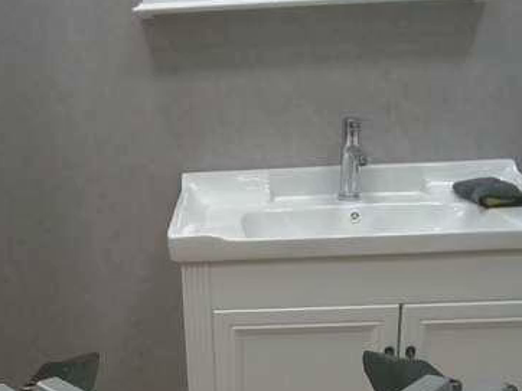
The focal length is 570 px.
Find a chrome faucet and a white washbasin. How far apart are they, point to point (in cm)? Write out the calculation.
Chrome faucet: at (352, 153), depth ≈ 128.5 cm
White washbasin: at (253, 214), depth ≈ 128.5 cm
Offset across the image ≈ 26.3 cm
Depth offset = 128.5 − 128.5 = 0.0 cm
Total distance = √(offset across the image² + depth offset²) = √(26.3² + 0.0²) = 26.3 cm
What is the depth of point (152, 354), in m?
1.55
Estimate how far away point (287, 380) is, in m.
1.03
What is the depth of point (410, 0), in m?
1.27
